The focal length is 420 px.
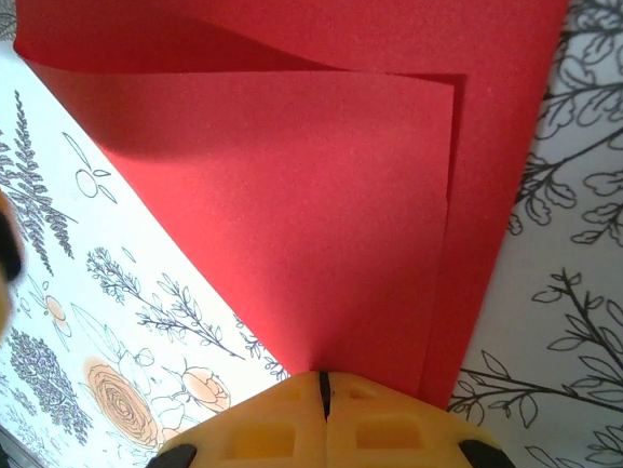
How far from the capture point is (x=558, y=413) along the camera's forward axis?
0.068m

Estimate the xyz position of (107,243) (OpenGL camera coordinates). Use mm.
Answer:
(-57, -3, -119)

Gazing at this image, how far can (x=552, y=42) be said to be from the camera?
49mm

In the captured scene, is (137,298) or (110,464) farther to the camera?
(110,464)

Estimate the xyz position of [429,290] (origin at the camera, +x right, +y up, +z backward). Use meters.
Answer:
(0.019, -0.009, -0.069)

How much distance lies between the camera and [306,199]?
7.3 cm

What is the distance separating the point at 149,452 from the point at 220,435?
120 millimetres

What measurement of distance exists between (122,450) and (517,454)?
161 millimetres

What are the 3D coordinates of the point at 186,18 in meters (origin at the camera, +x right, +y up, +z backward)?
(-0.021, 0.036, -0.071)

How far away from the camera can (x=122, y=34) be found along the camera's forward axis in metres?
0.079

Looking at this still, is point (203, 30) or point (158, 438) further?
point (158, 438)

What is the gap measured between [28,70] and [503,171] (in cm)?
11.4

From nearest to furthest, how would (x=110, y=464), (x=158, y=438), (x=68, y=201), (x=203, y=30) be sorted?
(x=203, y=30) → (x=68, y=201) → (x=158, y=438) → (x=110, y=464)

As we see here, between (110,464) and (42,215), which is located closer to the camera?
(42,215)

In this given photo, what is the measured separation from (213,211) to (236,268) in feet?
0.044

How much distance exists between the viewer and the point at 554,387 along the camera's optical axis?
66 millimetres

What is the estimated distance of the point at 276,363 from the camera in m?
0.100

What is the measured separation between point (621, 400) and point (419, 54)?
5.9cm

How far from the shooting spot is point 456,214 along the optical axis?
2.44 inches

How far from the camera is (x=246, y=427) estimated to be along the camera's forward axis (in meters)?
0.070

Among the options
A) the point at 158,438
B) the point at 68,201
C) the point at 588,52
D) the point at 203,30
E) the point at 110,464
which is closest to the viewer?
the point at 588,52

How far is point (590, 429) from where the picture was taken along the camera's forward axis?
2.59 inches

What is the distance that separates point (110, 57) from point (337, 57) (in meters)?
0.049
